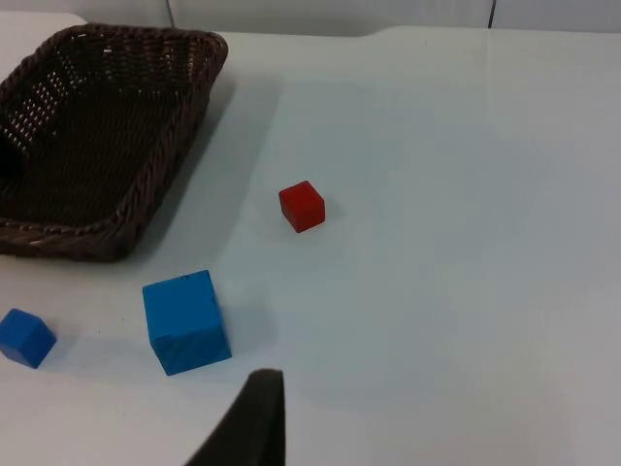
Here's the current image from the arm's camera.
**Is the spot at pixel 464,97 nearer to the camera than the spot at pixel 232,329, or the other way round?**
The spot at pixel 232,329 is in front.

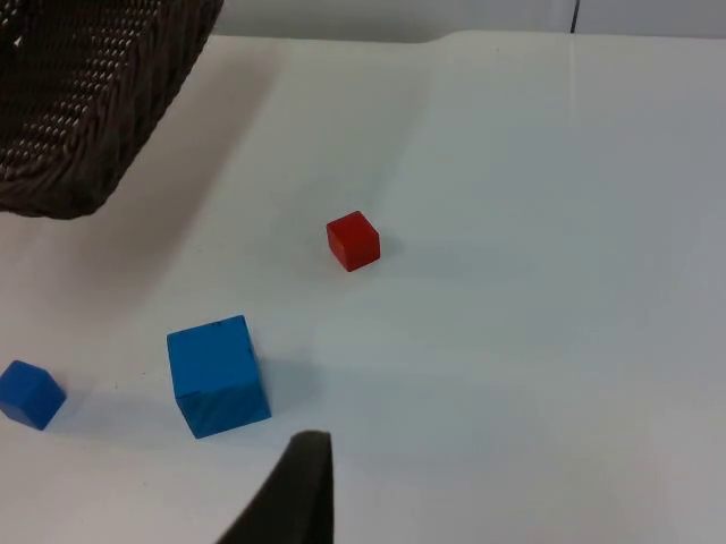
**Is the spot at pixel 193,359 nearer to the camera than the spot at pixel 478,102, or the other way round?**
The spot at pixel 193,359 is in front.

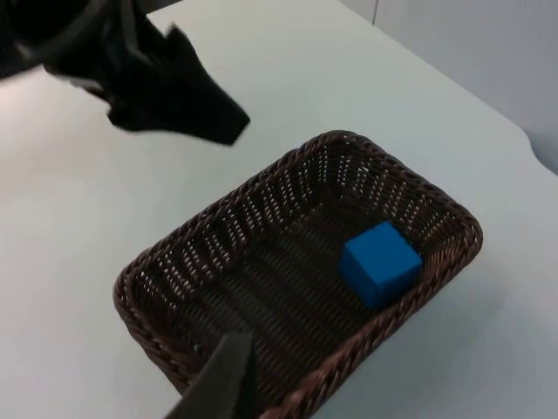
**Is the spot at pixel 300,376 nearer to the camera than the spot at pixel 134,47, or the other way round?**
The spot at pixel 134,47 is in front.

